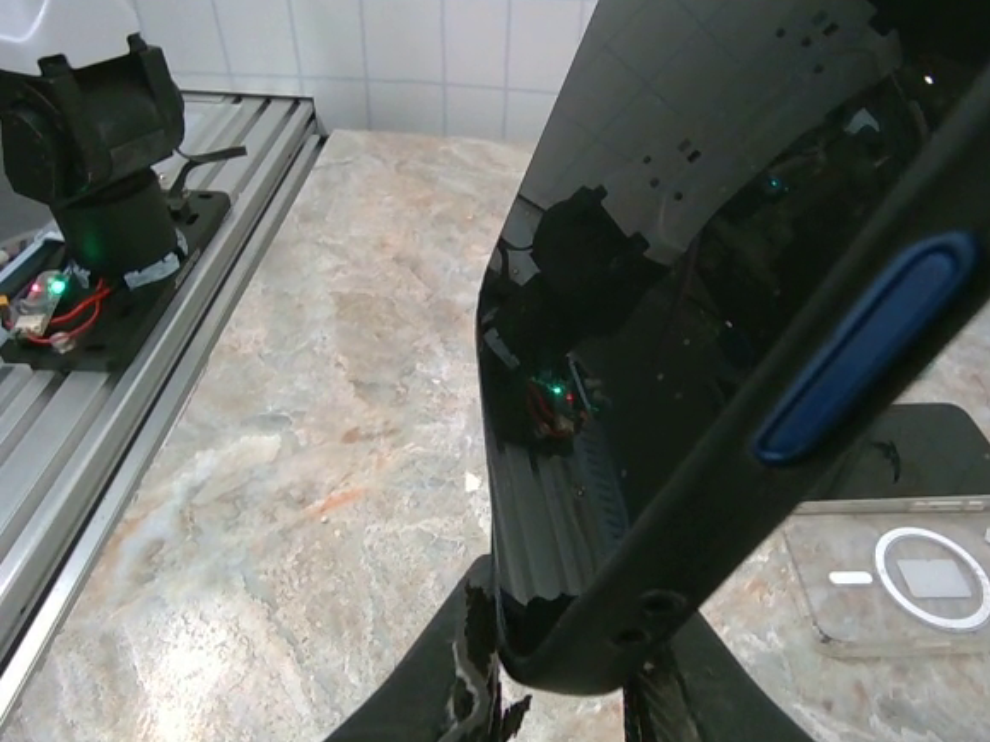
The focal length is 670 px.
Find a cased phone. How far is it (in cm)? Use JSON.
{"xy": [574, 686], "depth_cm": 6.6}
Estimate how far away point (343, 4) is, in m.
0.638
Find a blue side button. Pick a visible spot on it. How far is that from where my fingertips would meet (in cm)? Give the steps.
Where the fingertips would meet: pixel (567, 587), depth: about 9.5 cm
Blue side button: pixel (862, 350), depth: about 4.5 cm
Ahead = object depth - fingertip depth = 4.5 - 9.5 = -5.0 cm
Right of the fingertips: about 1.9 cm
Down from the fingertips: about -3.4 cm
Straight-line distance = sqrt(ahead^2 + right^2 + down^2) = sqrt((-5.0)^2 + 1.9^2 + (-3.4)^2) = 6.3 cm
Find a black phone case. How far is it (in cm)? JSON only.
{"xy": [683, 591], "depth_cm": 5.9}
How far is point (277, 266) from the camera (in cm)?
47.2
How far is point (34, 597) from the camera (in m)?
0.283
